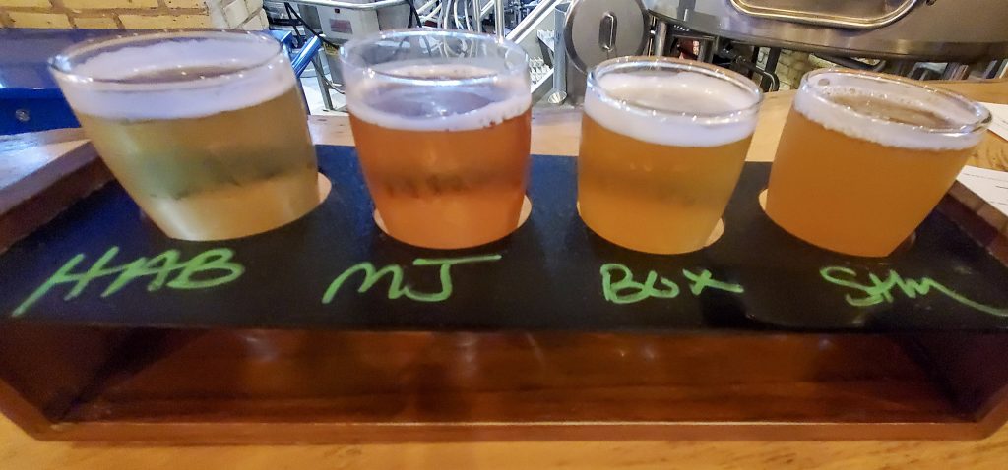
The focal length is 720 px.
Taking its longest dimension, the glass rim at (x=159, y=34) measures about 65 mm.
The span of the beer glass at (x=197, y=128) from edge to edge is 56 mm.
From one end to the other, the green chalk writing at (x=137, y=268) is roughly 62 mm.
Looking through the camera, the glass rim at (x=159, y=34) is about 209 mm away.
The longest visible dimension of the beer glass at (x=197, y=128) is 79 mm.
